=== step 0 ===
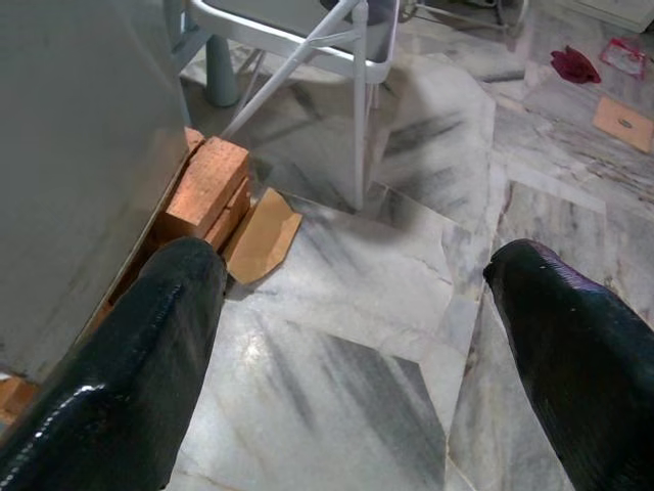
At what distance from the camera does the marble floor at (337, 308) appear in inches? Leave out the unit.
36
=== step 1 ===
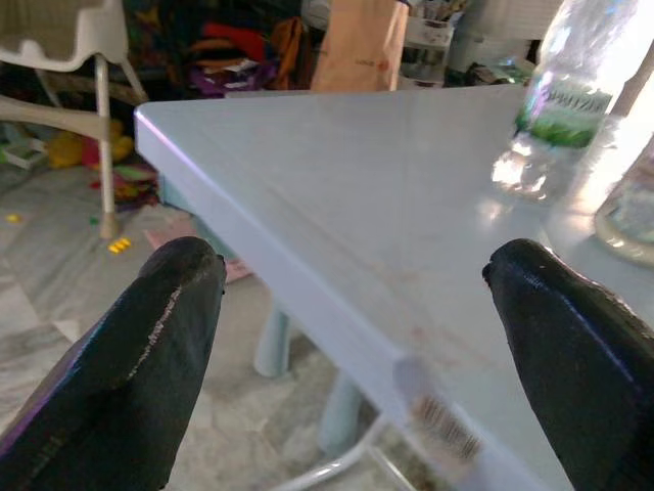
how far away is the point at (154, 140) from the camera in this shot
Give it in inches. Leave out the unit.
14
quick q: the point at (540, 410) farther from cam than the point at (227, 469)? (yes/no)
No.
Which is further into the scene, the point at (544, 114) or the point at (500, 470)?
point at (544, 114)
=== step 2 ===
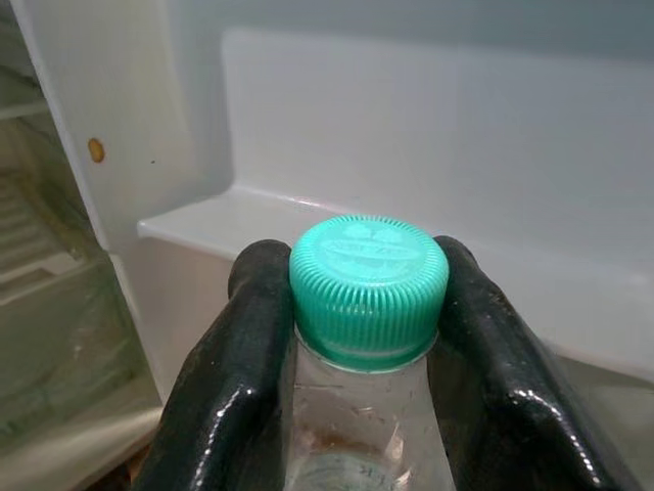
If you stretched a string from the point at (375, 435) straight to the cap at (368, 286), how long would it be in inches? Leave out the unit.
2
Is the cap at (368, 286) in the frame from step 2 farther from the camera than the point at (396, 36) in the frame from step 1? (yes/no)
No.
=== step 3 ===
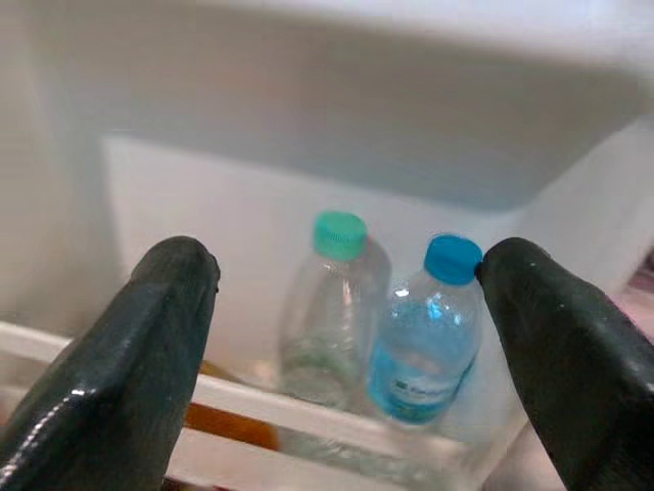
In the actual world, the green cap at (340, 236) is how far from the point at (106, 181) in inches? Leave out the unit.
7
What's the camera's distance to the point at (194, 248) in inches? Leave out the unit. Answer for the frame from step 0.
4
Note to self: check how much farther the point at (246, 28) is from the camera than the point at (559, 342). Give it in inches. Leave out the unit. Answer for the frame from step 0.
25
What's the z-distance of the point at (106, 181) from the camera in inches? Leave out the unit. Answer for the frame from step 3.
11
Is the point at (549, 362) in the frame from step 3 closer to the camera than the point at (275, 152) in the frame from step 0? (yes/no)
Yes.
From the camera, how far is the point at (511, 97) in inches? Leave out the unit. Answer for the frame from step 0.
57
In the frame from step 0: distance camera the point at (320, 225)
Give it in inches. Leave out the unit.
40
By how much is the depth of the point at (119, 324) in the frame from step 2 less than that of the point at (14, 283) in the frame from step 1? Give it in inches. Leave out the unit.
24
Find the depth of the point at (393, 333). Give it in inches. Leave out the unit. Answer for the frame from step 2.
3
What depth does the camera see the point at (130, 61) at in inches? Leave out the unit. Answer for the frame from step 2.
9
